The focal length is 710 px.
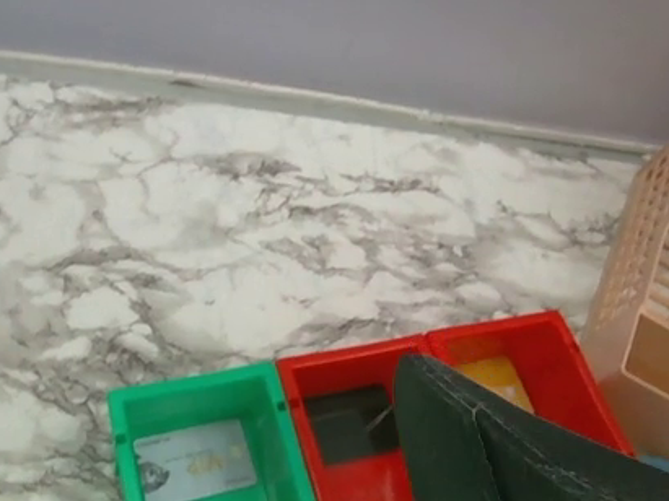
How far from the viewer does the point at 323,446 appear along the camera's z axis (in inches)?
21.58

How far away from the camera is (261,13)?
673 mm

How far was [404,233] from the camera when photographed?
2.280ft

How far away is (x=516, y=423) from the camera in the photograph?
0.11m

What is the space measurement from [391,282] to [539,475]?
0.57m

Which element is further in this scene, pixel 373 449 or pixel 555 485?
pixel 373 449

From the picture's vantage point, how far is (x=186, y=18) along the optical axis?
2.204 ft

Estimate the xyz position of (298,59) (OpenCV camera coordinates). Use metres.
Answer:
(-0.039, -0.193, 0.724)

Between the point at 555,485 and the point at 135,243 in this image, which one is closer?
the point at 555,485

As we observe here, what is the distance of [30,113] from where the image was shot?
2.135 ft

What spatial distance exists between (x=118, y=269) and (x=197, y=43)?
252mm

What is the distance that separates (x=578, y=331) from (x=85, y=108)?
20.20 inches

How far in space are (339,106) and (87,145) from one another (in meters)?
0.27

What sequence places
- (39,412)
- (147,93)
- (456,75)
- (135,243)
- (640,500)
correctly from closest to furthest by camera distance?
(640,500) → (39,412) → (135,243) → (147,93) → (456,75)

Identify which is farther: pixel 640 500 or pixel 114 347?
pixel 114 347

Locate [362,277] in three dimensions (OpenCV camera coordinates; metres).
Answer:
(0.022, 0.025, 0.655)

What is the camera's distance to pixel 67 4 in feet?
2.13

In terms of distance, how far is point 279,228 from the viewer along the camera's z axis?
2.160 feet

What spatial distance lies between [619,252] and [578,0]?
23.5cm

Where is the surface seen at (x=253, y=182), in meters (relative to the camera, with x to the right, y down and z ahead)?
(-0.080, -0.065, 0.678)

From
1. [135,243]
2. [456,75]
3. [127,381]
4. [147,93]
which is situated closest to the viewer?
[127,381]

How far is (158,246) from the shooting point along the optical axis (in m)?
0.61

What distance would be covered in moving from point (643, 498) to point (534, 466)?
15 millimetres
